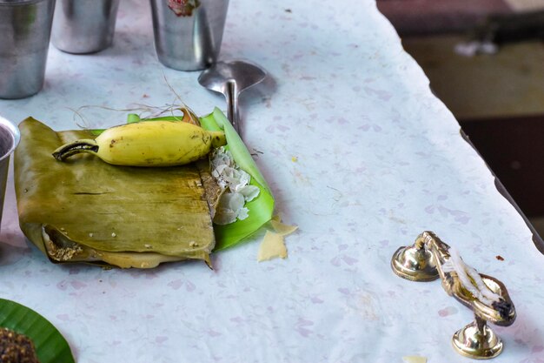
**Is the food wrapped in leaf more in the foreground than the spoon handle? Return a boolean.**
true

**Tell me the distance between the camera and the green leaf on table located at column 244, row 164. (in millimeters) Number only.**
863

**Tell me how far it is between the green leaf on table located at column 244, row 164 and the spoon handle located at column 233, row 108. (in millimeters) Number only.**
109

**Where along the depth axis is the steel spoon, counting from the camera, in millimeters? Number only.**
989

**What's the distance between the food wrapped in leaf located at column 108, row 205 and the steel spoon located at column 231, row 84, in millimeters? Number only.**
214

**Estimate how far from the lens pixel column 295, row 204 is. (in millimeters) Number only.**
865

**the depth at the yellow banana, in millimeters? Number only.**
843

